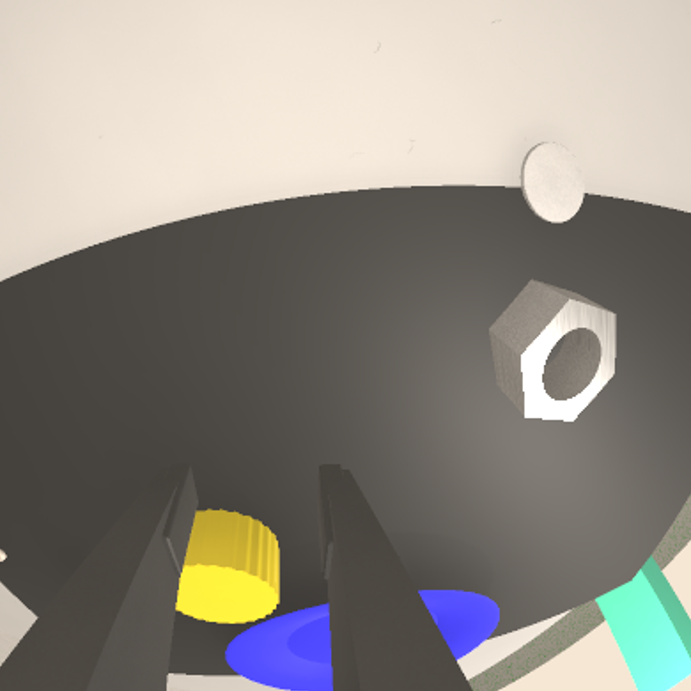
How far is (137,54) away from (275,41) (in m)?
0.037

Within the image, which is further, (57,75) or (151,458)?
(151,458)

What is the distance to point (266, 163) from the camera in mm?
92

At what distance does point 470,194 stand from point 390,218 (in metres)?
0.025

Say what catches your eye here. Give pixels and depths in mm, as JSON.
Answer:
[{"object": "plate", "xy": [310, 642], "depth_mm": 185}, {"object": "nut", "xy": [571, 365], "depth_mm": 118}, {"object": "coin", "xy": [551, 181], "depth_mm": 99}, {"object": "cap", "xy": [229, 569], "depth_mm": 110}]

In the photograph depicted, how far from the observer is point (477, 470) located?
0.469 feet

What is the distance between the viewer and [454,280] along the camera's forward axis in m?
0.110

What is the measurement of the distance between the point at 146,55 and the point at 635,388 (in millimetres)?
219

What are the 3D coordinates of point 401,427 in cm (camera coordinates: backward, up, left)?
(-12.8, -2.8, -2.0)

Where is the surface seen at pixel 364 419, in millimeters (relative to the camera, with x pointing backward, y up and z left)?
(-125, -24, -6)

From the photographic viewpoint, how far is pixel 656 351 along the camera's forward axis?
135mm

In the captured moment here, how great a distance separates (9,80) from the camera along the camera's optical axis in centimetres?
6.3

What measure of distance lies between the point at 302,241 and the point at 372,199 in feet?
0.073

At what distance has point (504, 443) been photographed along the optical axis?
13.9cm

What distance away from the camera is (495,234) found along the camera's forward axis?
0.106 metres

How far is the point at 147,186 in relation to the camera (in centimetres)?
8.8
